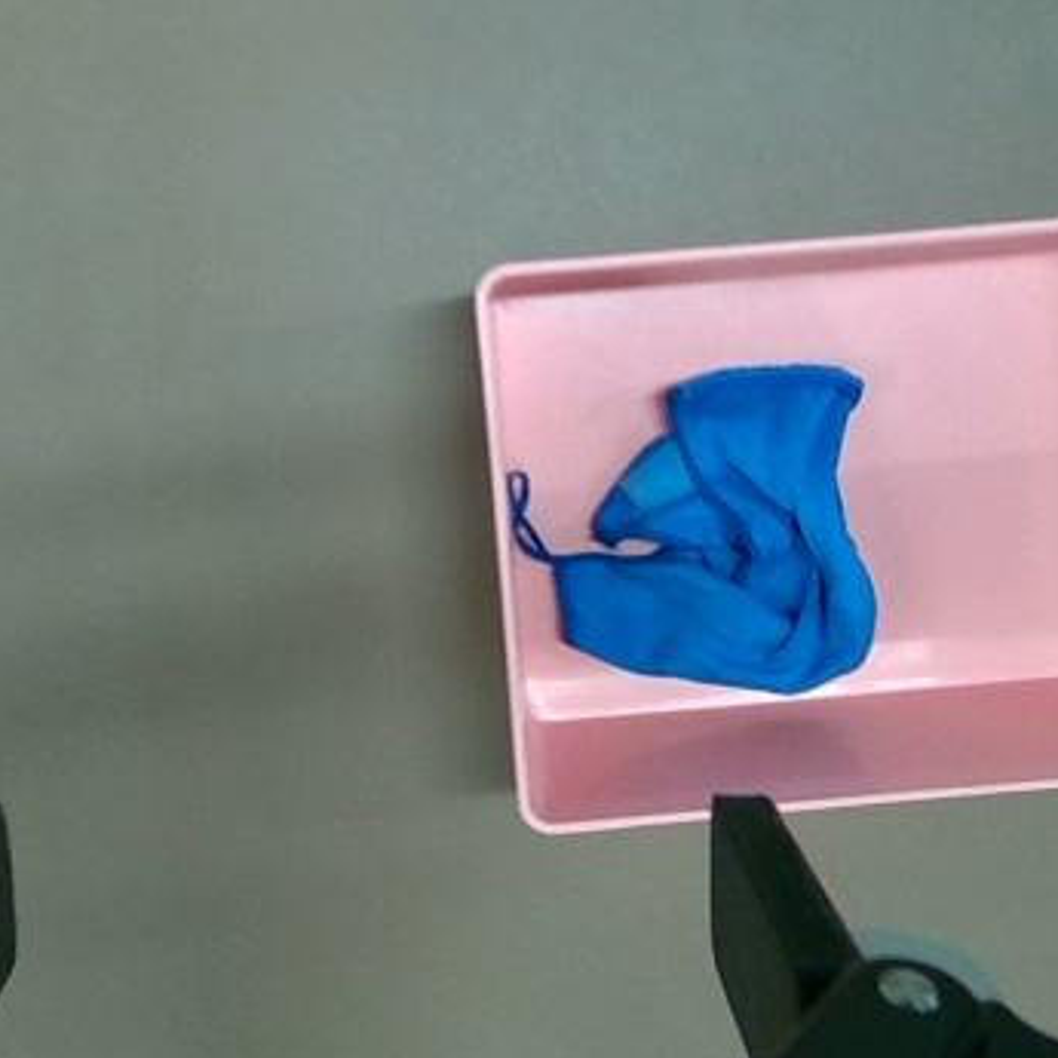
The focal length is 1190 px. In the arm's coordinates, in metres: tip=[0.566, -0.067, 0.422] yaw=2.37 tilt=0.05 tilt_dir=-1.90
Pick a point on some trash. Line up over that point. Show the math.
Trash: at (737, 538)
Spot straight below the gripper: (428, 447)
Error right in the image ~ 0.150 m
Error up in the image ~ -0.045 m
Image right, in the arm's axes = (cos(yaw), sin(yaw)) = (cos(2.37), sin(2.37)) = (-0.717, 0.697)
Image up, in the arm's axes = (-sin(yaw), cos(yaw)) = (-0.697, -0.717)
Move = error right * image right + error up * image up = 0.150 * (-0.717, 0.697) + (-0.045) * (-0.697, -0.717) = (-0.076, 0.137) m
New position = tip + move = (0.566, -0.067) + (-0.076, 0.137) = (0.490, 0.070) m
Distance to move = sqrt((-0.076)**2 + 0.137**2) = 0.157 m
Lined up before moving (within 0.02 m)? 0.157 >= 0.02, so no
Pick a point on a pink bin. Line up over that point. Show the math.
Pink bin: at (863, 771)
Spot straight below the gripper: (428, 447)
Error right in the image ~ 0.193 m
Error up in the image ~ -0.140 m
Image right, in the arm's axes = (cos(yaw), sin(yaw)) = (cos(2.37), sin(2.37)) = (-0.717, 0.697)
Image up, in the arm's axes = (-sin(yaw), cos(yaw)) = (-0.697, -0.717)
Move = error right * image right + error up * image up = 0.193 * (-0.717, 0.697) + (-0.140) * (-0.697, -0.717) = (-0.041, 0.235) m
New position = tip + move = (0.566, -0.067) + (-0.041, 0.235) = (0.525, 0.168) m
Distance to move = sqrt((-0.041)**2 + 0.235**2) = 0.239 m
Lined up before moving (within 0.02 m)? 0.239 >= 0.02, so no
